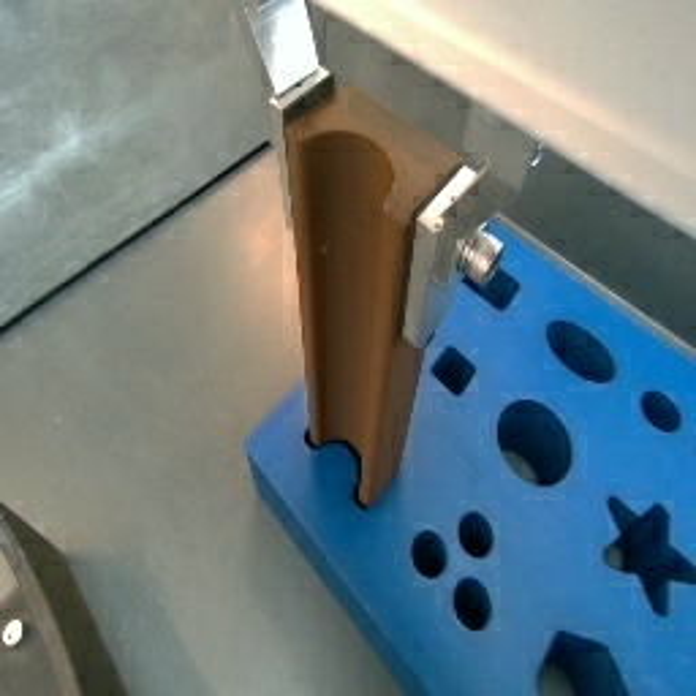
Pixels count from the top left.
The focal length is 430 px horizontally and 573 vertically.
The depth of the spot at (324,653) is 9.5 inches.
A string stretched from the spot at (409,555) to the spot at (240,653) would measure 4.3 inches.
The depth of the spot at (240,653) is 9.5 inches.
